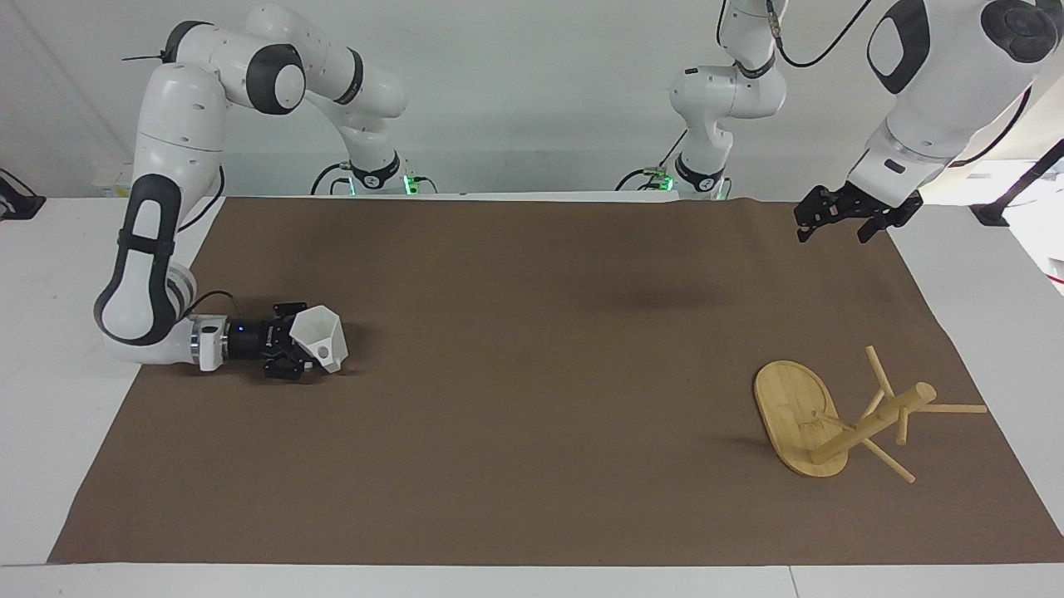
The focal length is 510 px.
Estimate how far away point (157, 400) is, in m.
0.926
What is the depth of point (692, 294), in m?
1.087
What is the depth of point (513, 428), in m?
0.909
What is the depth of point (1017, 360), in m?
1.020
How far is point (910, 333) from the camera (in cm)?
104.4
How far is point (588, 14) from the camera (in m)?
1.488
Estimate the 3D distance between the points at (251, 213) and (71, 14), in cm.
88.9
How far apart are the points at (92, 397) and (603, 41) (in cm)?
153.4
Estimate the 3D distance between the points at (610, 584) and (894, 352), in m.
0.727
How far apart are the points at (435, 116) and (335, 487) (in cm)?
130.7
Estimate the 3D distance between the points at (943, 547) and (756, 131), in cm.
144.8
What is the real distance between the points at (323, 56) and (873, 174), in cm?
88.9
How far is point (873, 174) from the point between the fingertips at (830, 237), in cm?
20.7
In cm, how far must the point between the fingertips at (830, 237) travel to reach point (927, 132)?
23.9
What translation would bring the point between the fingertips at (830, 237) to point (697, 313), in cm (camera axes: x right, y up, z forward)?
-10.5, -12.2, 29.2
